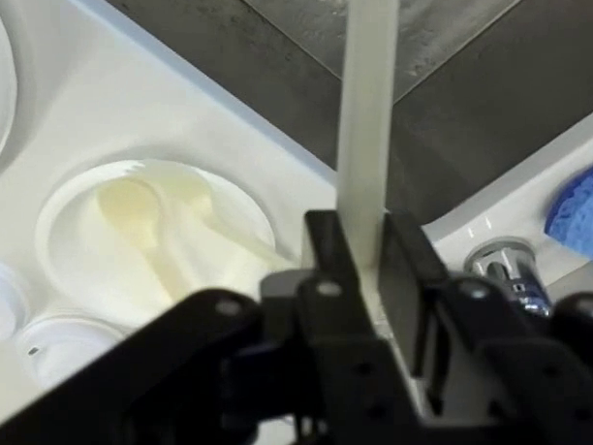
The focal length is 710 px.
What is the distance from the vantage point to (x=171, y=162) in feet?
1.321

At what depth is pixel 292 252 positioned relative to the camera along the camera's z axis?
0.474 metres

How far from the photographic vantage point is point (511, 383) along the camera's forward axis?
9.9 centimetres

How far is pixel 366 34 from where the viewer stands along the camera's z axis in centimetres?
14.6

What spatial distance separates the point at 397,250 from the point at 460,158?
49.9cm

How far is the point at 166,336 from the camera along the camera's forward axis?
4.38 inches

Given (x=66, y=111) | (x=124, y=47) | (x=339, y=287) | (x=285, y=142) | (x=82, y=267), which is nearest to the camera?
(x=339, y=287)

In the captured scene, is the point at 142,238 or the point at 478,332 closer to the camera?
the point at 478,332

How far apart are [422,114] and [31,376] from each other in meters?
0.382

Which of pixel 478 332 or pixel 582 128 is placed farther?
pixel 582 128

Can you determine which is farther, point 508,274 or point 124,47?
point 508,274

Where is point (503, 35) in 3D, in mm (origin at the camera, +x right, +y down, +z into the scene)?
(161, -148, 571)

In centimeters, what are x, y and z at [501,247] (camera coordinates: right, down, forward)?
(13.4, 1.6, 48.8)

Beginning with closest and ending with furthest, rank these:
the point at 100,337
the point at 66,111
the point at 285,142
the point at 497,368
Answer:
the point at 497,368, the point at 66,111, the point at 285,142, the point at 100,337

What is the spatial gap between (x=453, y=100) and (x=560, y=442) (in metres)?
0.540

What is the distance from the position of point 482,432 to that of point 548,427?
0.011 metres

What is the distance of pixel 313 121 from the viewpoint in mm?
518

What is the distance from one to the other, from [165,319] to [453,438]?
0.157ft

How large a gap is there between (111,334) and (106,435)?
43.7 cm

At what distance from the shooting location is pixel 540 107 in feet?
2.019

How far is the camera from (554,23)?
0.564m

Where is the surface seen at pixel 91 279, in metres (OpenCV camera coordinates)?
(-0.139, 0.039, 0.472)

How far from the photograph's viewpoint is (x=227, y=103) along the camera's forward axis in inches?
15.64
